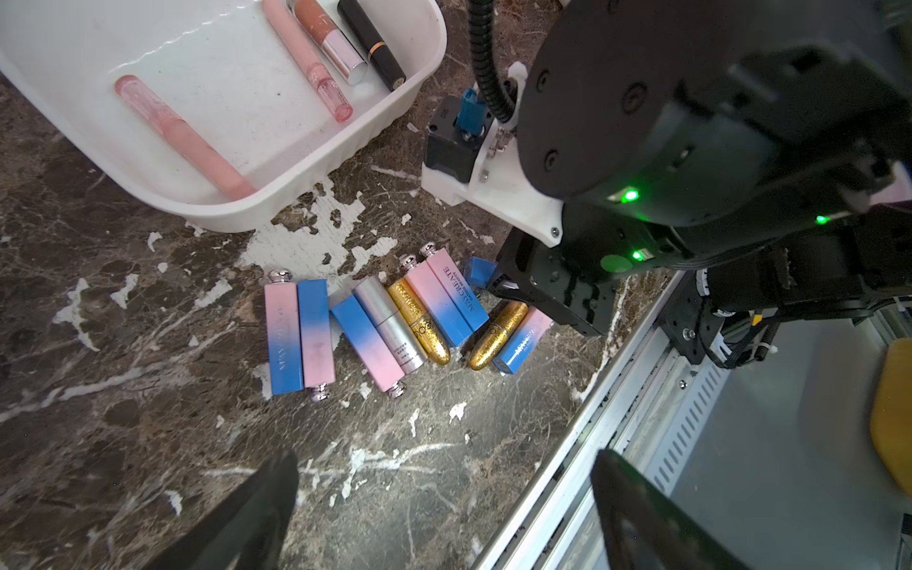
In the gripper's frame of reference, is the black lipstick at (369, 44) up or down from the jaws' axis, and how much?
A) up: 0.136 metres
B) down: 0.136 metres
A
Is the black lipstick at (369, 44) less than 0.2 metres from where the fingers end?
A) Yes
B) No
B
